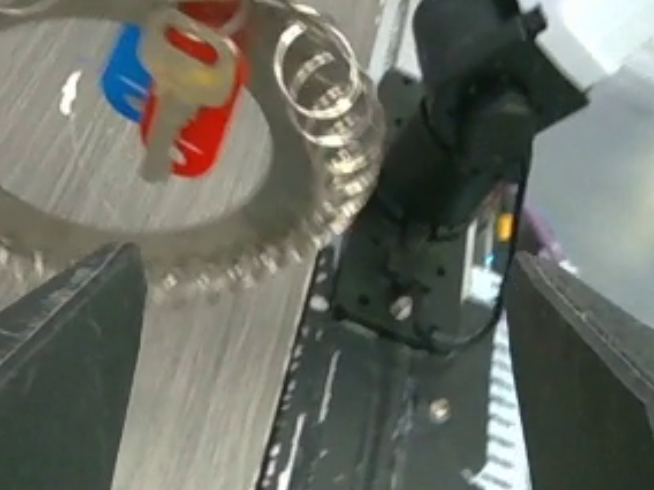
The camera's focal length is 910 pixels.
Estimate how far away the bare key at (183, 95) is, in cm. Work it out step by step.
Actual size ≈ 1.8 cm
Edges: (155, 95), (231, 95)
Apparent size = 231 - 155 = 76 px
Distance from the camera = focal length · actual size / apparent size = 910 · 1.8 / 76 = 21.6 cm
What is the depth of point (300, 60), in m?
0.21
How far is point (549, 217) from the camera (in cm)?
57.7
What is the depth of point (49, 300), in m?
0.11
